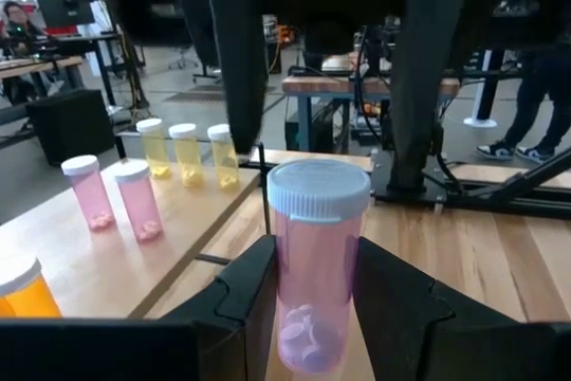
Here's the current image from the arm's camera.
To shrink the gap between the yellow medicine bottle at x=150, y=127 and the white cap at x=317, y=188, which way in the picture should the yellow medicine bottle at x=150, y=127 be slid, right or left?

right

A speaker who always confuses left and right asks for 'the left one' of the white cap at x=317, y=188 and the yellow medicine bottle at x=150, y=127 in this picture. Which do they actually want, the yellow medicine bottle at x=150, y=127 or the white cap at x=317, y=188?

the white cap

